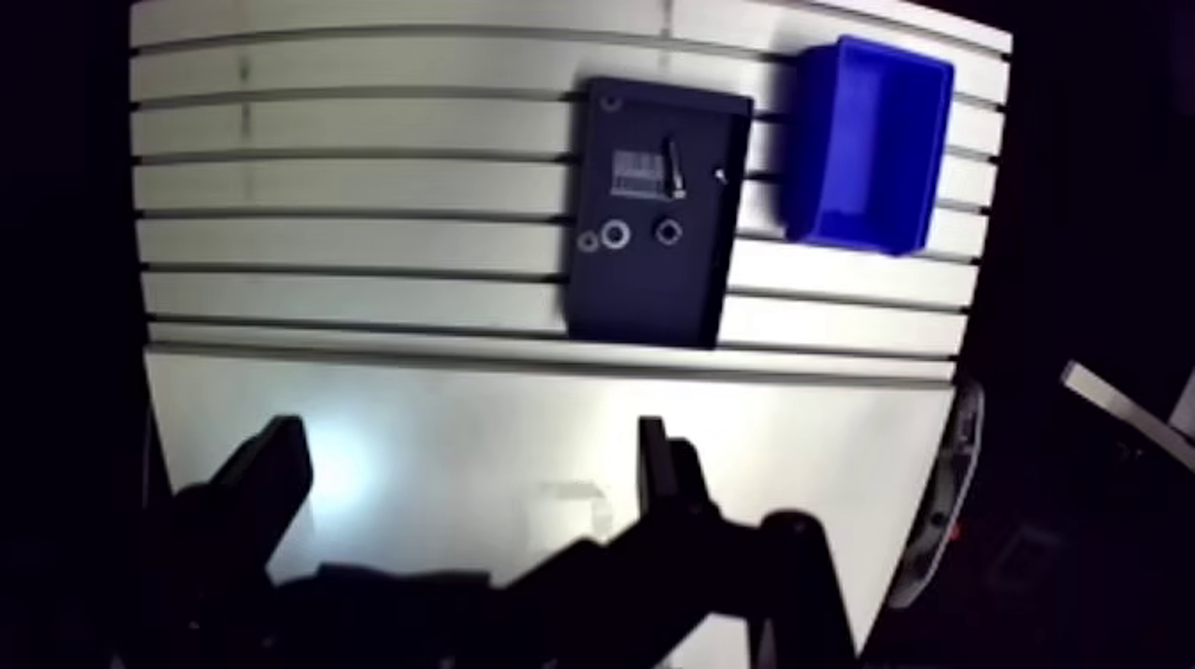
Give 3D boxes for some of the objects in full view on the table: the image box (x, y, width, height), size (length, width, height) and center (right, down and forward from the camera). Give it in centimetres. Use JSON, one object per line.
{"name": "black tray", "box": [565, 78, 187, 271], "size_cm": [21.1, 13.1, 3.2], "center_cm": [4.7, -9.0, 53.4]}
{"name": "blue plastic bin", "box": [781, 37, 172, 217], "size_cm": [16.6, 11.5, 7.5], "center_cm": [21.2, -15.2, 50.3]}

